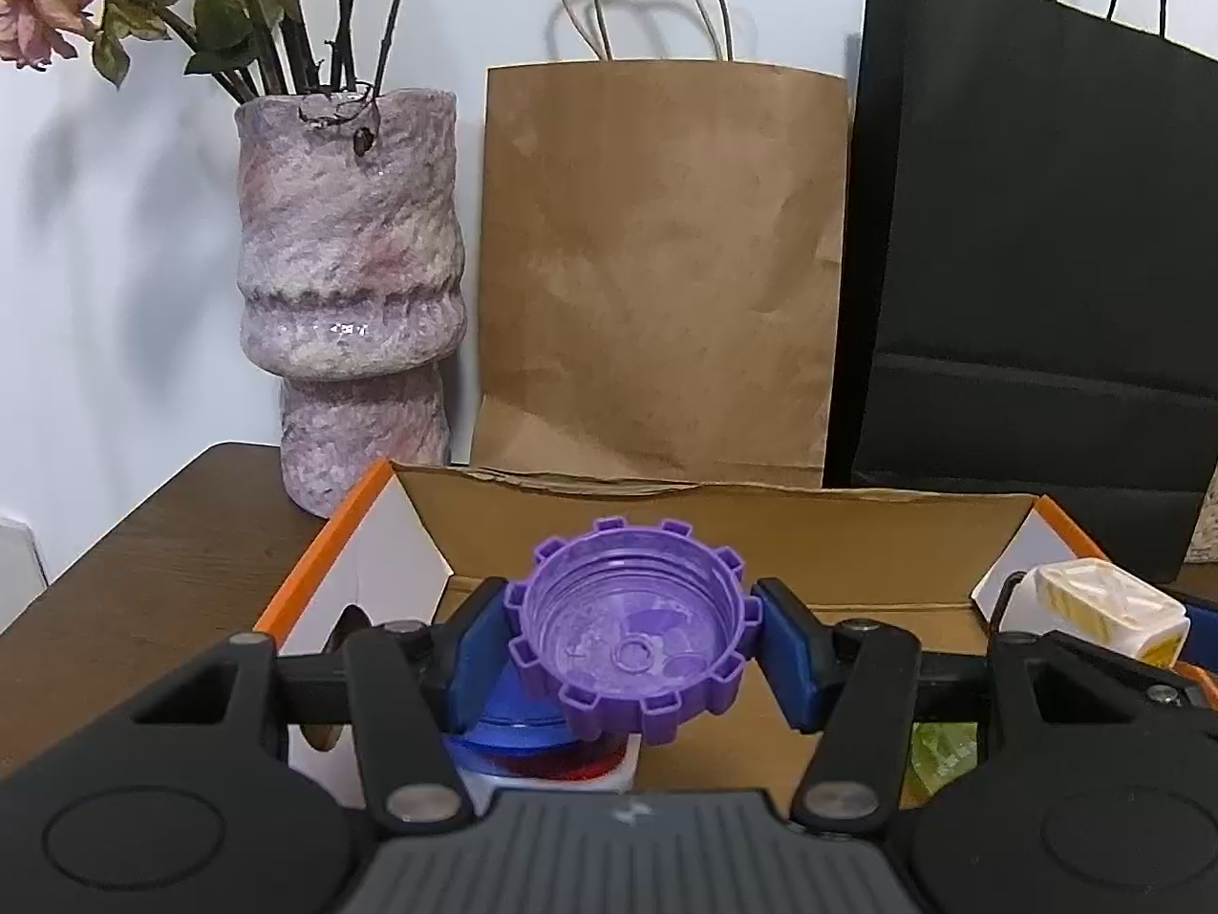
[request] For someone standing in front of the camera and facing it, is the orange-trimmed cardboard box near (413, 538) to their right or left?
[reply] right
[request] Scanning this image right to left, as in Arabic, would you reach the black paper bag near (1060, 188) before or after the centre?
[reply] before
